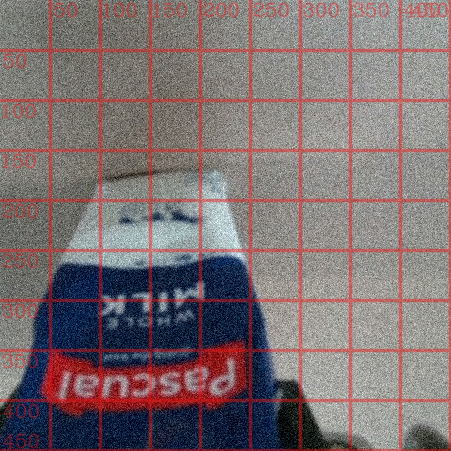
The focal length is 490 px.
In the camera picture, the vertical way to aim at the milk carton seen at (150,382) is up.
